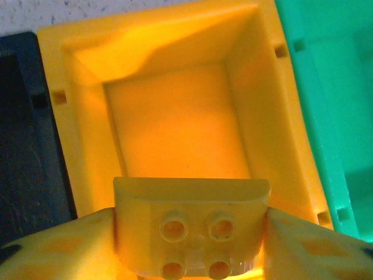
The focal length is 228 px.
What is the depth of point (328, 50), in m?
0.195
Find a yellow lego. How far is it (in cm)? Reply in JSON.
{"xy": [192, 227], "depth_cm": 7.7}
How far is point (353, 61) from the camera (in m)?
0.198
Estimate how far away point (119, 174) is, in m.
0.156
